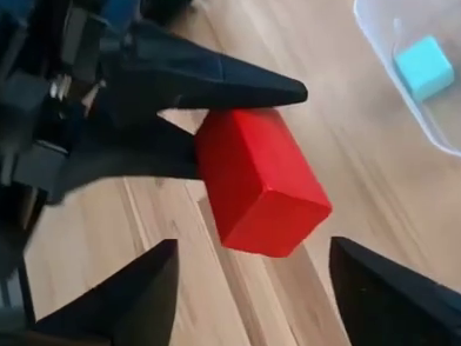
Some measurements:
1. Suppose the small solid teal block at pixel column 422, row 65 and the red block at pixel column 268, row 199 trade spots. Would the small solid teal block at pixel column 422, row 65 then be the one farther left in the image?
yes
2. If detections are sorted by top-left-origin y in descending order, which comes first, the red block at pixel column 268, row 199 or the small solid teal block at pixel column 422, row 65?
the red block
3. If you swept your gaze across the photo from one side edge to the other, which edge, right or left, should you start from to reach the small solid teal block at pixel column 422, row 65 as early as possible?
right
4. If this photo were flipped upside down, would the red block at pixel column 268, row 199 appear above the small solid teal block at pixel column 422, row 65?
yes
